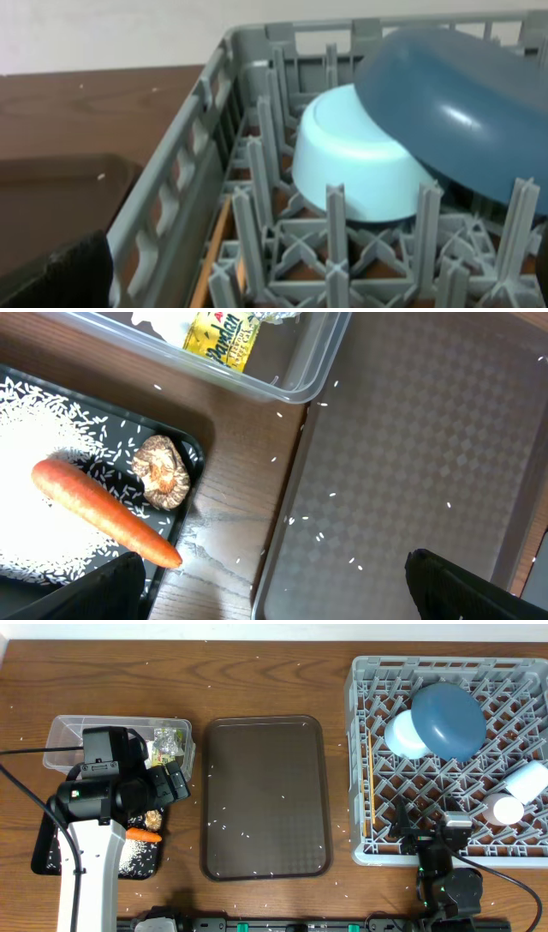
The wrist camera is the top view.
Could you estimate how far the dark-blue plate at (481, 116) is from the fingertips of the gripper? 186 millimeters
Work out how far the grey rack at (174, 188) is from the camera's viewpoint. 265 millimeters
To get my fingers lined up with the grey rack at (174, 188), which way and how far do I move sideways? Left 92 millimeters
